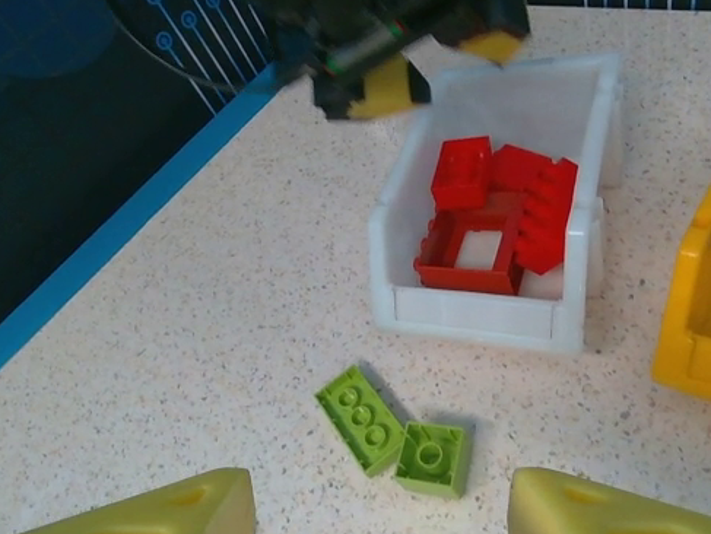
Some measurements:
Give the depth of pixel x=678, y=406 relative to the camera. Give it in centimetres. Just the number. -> 28
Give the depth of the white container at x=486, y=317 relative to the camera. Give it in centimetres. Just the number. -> 31
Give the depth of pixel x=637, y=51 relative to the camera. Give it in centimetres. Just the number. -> 45
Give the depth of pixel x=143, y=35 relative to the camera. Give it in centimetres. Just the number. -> 59
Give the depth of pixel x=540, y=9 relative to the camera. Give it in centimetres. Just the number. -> 54
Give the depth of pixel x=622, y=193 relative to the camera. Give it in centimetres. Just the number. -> 37
